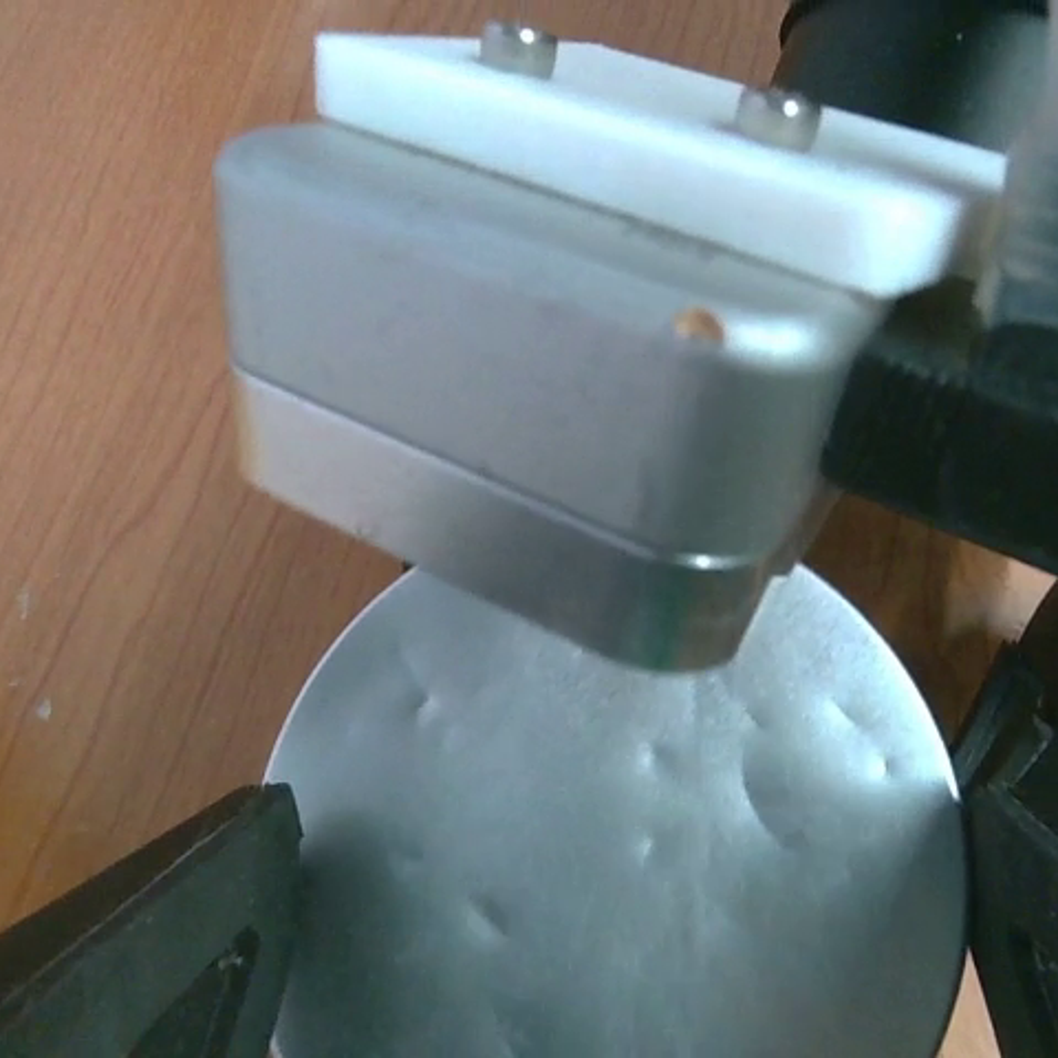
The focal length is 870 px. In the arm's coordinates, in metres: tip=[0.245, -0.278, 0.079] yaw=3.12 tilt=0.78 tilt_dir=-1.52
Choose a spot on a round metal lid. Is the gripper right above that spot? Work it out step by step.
Round metal lid: pixel (574, 854)
Going straight down, the gripper lands at: (633, 844)
Offset right in the picture ≈ -0.007 m
Offset up in the picture ≈ -0.001 m
Picture right, in the arm's axes = (cos(yaw), sin(yaw)) = (cos(3.12), sin(3.12)) = (-1.000, 0.022)
Picture up, in the arm's axes = (-sin(yaw), cos(yaw)) = (-0.022, -1.000)
Move = offset right × picture right + offset up × picture up = -0.007 × (-1.000, 0.022) + (-0.001) × (-0.022, -1.000) = (0.007, 0.001) m
New position = tip + move = (0.245, -0.278) + (0.007, 0.001) = (0.252, -0.277) m
Distance to move = √(0.007² + 0.001²) = 0.007 m
Lined up (within 0.02 m)? 0.007 < 0.02, so yes
